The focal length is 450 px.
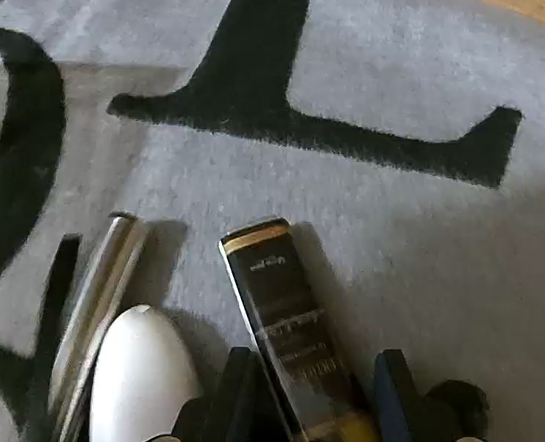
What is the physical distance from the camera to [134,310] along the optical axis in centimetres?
11.6

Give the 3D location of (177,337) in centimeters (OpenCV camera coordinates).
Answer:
(-2.6, 3.0, 11.4)

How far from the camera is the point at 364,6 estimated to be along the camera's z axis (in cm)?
20.0

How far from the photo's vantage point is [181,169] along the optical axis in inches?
5.93

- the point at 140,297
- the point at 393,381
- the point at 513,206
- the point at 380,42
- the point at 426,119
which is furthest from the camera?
the point at 380,42

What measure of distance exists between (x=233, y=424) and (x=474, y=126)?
0.482ft

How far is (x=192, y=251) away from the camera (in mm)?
134

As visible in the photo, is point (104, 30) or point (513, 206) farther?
point (104, 30)

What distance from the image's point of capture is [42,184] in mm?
146

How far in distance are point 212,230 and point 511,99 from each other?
14.1 cm

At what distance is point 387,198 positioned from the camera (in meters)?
0.146

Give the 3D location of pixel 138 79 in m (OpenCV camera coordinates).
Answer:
(-0.056, -0.059, 0.175)

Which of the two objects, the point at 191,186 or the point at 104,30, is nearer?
the point at 191,186

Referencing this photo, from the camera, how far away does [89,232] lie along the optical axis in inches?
5.38

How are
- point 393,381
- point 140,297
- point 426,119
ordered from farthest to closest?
1. point 426,119
2. point 140,297
3. point 393,381

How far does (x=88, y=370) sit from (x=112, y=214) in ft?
0.152

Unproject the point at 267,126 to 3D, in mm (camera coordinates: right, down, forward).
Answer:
(-2, -35, 162)

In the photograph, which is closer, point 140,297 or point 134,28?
point 140,297

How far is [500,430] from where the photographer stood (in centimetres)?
10.3

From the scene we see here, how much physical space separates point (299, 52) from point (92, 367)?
14.7 cm

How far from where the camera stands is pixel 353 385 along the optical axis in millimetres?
106

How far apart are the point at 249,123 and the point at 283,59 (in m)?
0.040

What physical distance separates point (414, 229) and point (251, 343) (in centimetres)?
6.4
